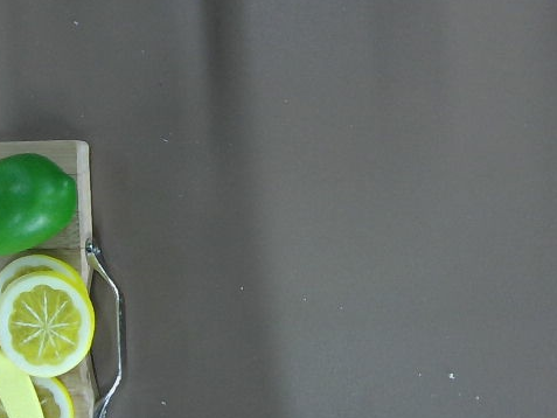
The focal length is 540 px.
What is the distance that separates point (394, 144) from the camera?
322 mm

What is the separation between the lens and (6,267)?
1.043 ft

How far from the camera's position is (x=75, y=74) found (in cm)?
33.0

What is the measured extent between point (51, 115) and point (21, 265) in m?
0.094

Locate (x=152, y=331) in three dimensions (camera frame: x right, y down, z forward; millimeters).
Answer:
(-79, 76, 339)

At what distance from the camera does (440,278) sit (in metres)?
0.326

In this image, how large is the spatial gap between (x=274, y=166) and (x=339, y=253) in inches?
2.59

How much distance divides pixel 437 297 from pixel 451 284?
1.1cm

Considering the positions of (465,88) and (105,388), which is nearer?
(465,88)

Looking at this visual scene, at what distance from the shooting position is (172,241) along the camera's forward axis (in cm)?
33.4

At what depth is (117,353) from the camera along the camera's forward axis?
34.0 cm

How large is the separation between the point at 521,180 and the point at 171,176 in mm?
208

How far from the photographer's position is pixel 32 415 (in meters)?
0.324

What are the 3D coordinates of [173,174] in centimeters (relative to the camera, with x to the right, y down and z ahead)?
(-6.5, -2.1, 33.1)

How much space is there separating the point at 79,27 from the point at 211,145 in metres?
0.110

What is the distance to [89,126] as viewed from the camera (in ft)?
1.088

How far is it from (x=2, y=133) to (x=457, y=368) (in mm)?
315

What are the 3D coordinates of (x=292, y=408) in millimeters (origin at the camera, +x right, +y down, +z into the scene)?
(8, 122, 337)

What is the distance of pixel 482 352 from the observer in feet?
1.076
